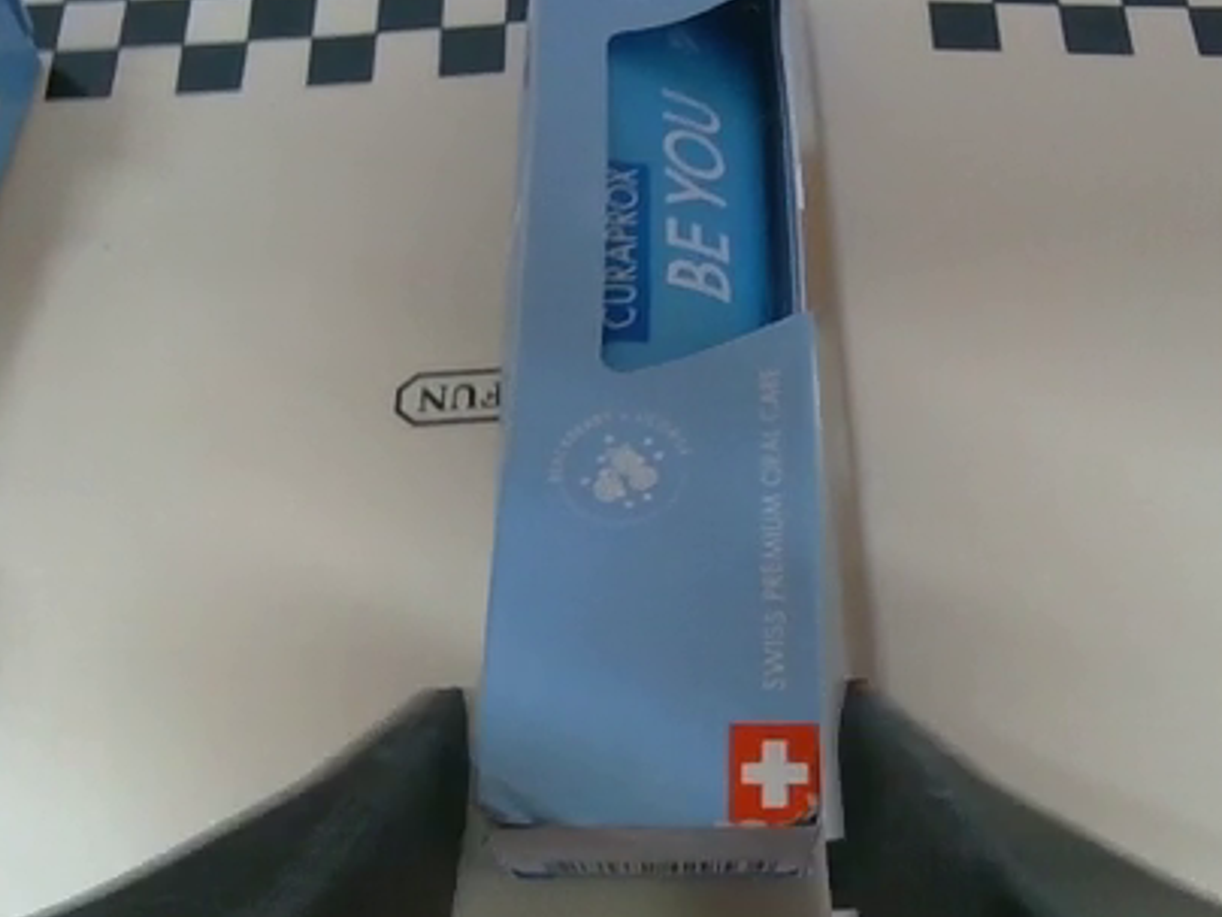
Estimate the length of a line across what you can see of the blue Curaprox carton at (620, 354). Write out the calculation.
Real size ≈ 3.8 cm
Endpoints: (506, 354), (815, 354)
Size in the image = 815 - 506 = 309 px
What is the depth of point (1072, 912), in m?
0.078
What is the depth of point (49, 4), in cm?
22.4
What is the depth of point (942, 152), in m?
0.203
